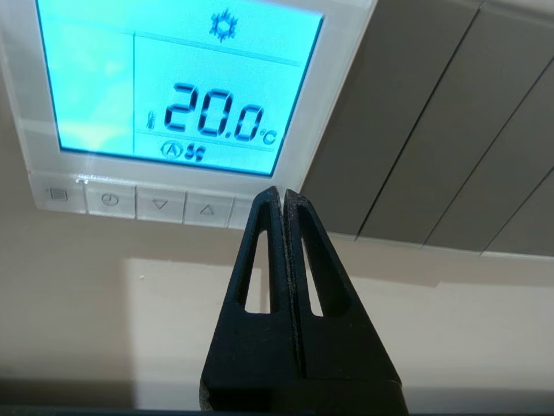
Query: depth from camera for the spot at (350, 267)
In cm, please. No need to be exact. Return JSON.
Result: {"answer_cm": 19}
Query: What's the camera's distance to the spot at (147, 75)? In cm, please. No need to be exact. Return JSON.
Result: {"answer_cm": 9}
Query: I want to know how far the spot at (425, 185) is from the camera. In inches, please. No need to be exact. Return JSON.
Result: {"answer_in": 5}
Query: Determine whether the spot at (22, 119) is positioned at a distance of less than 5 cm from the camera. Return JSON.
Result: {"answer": false}
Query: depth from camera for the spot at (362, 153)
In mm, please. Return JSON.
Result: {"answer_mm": 123}
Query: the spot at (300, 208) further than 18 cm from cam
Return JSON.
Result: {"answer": false}
